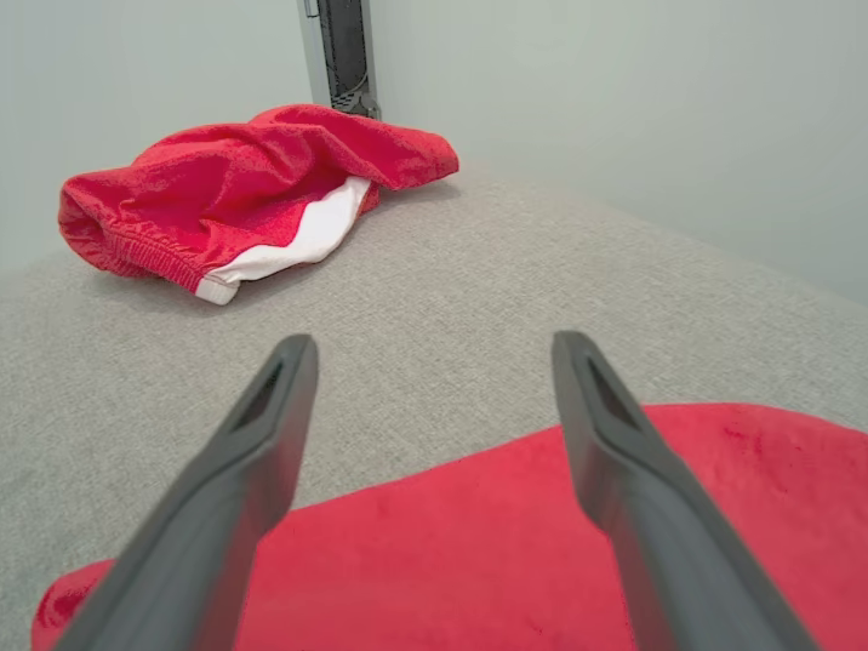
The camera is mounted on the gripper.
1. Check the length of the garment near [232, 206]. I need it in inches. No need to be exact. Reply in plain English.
Judging from the image, the garment near [232, 206] is about 9 inches long.
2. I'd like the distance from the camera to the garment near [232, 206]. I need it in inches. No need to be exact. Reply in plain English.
Along the camera's viewing axis, the garment near [232, 206] is 16 inches out.
